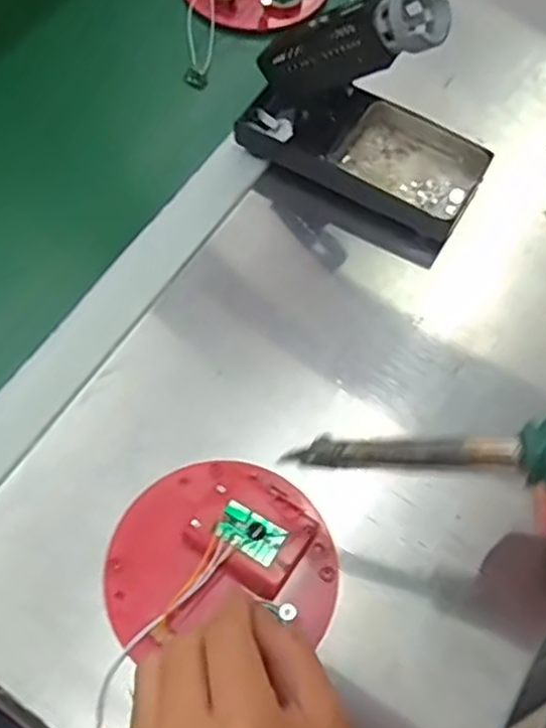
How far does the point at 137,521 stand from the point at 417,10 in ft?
1.083

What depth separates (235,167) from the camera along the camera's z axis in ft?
1.646

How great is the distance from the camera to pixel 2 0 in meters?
1.259

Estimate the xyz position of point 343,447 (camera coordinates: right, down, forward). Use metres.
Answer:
(0.030, 0.036, 0.293)

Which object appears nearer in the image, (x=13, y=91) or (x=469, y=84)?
(x=469, y=84)

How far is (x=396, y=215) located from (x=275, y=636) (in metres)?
0.291

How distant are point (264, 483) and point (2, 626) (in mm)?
157

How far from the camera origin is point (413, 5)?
0.407 metres

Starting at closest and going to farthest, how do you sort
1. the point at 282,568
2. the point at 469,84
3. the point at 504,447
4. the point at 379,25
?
1. the point at 504,447
2. the point at 282,568
3. the point at 379,25
4. the point at 469,84

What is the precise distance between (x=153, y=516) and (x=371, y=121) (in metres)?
0.320

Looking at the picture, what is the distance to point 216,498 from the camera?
0.365 m

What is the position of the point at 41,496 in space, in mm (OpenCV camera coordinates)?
(-132, 76, 391)

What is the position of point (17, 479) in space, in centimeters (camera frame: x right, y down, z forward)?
(-14.8, 6.7, 39.5)

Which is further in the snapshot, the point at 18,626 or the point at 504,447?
the point at 18,626

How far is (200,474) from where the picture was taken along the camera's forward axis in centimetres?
38.8

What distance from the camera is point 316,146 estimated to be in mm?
504

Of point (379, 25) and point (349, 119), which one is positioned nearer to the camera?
point (379, 25)

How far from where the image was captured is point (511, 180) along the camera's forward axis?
0.498m

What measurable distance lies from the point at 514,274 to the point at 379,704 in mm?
485

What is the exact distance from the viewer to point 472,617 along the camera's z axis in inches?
18.94

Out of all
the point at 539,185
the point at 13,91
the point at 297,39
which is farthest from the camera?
the point at 13,91

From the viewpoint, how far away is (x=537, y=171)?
0.508 metres

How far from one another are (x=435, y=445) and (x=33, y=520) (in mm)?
232
